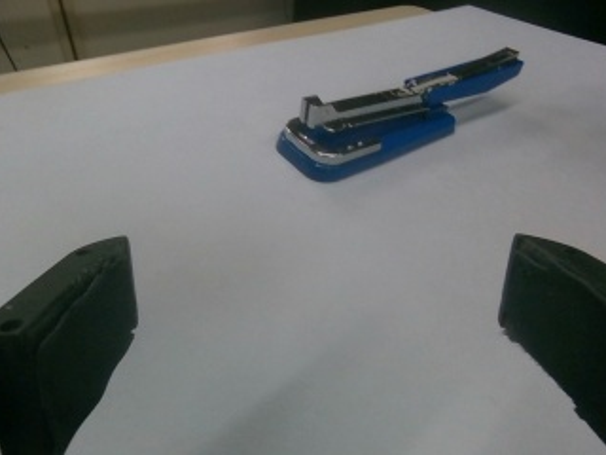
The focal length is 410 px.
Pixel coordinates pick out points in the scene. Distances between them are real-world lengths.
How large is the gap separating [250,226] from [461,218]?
121mm

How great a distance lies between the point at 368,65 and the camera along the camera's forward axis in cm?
40.5

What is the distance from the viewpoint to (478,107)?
354 mm

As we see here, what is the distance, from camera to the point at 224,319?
177 mm

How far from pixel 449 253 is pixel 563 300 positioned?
0.144m

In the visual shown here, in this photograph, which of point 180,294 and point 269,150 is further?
point 269,150

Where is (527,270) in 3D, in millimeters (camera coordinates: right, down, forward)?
(46, 9, 87)

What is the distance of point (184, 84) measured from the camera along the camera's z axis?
13.43 inches

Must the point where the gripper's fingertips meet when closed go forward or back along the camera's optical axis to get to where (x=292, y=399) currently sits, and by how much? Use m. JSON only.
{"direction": "forward", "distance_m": 0.041}

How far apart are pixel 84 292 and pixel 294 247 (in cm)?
14.8

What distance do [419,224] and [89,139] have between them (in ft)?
0.722

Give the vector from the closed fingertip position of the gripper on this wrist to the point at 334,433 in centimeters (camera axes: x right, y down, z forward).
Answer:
(0.9, 6.6, 3.3)

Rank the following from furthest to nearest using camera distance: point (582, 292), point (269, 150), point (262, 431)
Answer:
point (269, 150) > point (262, 431) > point (582, 292)

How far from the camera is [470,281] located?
0.679 feet

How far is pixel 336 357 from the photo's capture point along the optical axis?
17.0cm

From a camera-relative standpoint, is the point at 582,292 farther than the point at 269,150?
No

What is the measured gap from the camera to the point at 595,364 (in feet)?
0.241

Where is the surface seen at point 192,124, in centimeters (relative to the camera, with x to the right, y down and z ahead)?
(-8.1, -7.6, 29.6)

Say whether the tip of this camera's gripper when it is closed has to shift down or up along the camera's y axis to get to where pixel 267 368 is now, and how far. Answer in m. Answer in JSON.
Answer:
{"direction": "down", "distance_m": 0.048}

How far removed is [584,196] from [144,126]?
0.971 ft

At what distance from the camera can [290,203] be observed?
23.8cm

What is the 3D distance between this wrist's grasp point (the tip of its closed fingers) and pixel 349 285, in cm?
8.9

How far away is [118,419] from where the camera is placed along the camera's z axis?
0.465ft

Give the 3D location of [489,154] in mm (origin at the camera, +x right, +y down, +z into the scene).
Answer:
(131, -51, 299)

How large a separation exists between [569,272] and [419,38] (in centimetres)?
45.7

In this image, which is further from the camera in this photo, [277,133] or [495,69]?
[495,69]

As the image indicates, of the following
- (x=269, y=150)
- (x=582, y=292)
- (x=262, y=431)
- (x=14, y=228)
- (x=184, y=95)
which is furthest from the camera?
(x=184, y=95)
